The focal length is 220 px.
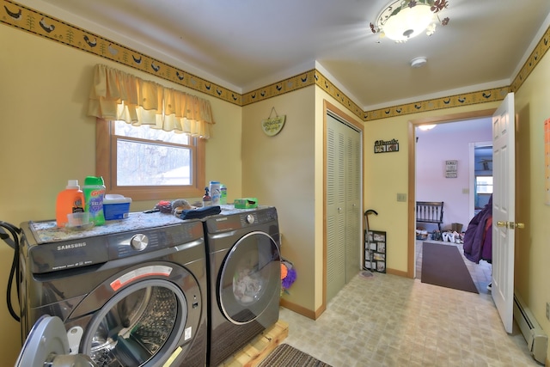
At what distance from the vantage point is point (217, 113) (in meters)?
2.41

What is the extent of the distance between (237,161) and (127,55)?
135cm

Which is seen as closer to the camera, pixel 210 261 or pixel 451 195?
pixel 210 261

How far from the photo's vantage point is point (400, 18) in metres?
1.37

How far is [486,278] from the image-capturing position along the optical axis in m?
2.90

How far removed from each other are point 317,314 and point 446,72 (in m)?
2.68

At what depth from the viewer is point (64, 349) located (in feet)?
2.07

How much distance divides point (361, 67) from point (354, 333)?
240cm

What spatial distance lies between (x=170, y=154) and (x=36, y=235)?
131 centimetres

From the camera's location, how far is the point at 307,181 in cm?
210

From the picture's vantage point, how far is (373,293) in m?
2.52

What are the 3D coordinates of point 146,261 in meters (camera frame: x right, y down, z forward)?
(-0.56, 0.34, 0.98)

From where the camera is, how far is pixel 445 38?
5.60ft

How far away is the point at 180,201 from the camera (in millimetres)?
1547

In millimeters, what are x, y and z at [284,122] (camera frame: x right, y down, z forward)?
(100, -619, 2268)

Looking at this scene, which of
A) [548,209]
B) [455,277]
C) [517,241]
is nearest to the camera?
[548,209]

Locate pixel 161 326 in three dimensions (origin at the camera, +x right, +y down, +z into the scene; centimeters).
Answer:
(-57, 71, 112)

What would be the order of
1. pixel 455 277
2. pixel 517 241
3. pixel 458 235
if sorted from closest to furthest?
pixel 517 241, pixel 455 277, pixel 458 235

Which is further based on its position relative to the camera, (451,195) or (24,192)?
(451,195)

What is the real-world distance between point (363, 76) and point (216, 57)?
58.8 inches

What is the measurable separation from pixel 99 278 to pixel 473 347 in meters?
2.49

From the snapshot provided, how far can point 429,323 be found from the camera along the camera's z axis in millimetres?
1974
